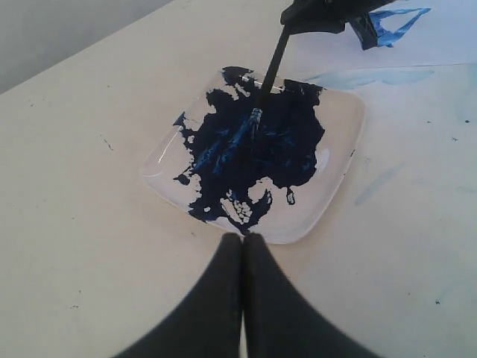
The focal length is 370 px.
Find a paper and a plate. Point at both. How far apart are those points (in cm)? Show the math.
Paper: pixel (440, 39), depth ≈ 53.8 cm
Plate: pixel (270, 186), depth ≈ 43.6 cm
Offset across the image ≈ 32.8 cm
Depth offset = 53.8 − 43.6 = 10.2 cm
Straight-line distance = √(offset across the image² + depth offset²) = √(32.8² + 10.2²) = 34.3 cm
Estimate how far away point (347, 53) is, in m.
0.555
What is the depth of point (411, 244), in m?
0.371
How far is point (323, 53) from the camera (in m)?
0.565
